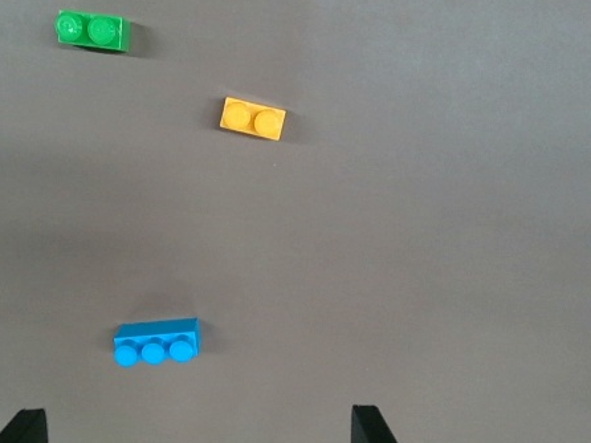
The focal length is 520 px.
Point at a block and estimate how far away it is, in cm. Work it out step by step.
Location: (158, 341)
Edges: (114, 346), (199, 338)
Size in pixels = √((199 − 114)² + (346 − 338)²) = 85 px
Physical size ≈ 9.7 cm
Depth = focal length × physical size ÷ size in pixels = 520 × 9.7 ÷ 85 = 59.3 cm
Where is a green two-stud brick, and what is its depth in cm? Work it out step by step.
Location: (100, 31)
Edges: (90, 46), (95, 13)
Size in pixels = √((95 − 90)² + (46 − 13)²) = 33 px
Physical size ≈ 3.1 cm
Depth = focal length × physical size ÷ size in pixels = 520 × 3.1 ÷ 33 = 48.8 cm
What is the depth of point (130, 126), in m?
0.566
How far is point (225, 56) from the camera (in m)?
0.545
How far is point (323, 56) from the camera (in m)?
0.542
